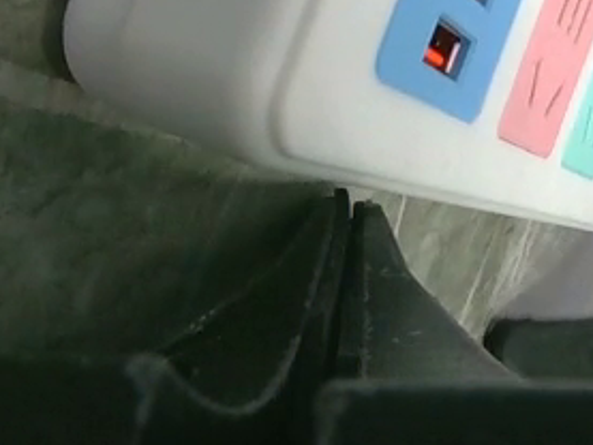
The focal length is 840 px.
Does the spot at <101, 167> or the spot at <305, 366> sit farther from the camera? Reply in plain English.
It's the spot at <101, 167>.
The spot at <22, 193> is how far from the camera? Answer in centimeters. Reply in plain English.
I'd say 9.3cm.
Quick one: depth of the spot at <570, 364>? Answer in centimeters. Reply in plain English.
27.0cm.
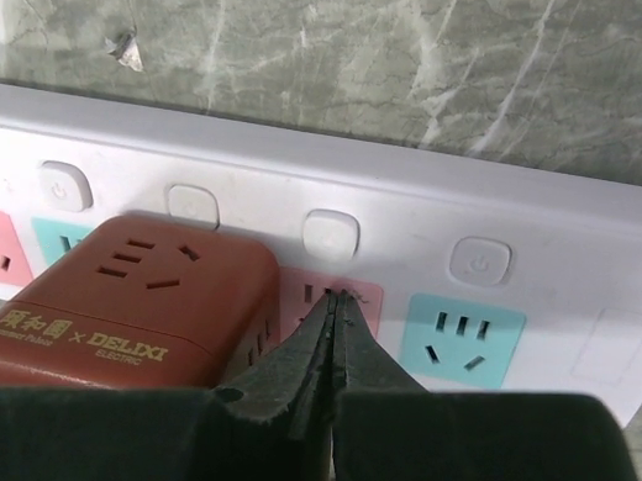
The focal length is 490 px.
Does the spot at <164, 308> or the spot at <452, 297> sit farther from the camera? Reply in plain English.
It's the spot at <452, 297>.
The spot at <122, 31> is how far from the camera? Answer in centimeters. Reply in plain English.
I'd say 15.3cm.
Quick one: depth of the spot at <54, 141>? Answer in centimeters. Reply in plain English.
14.4cm.
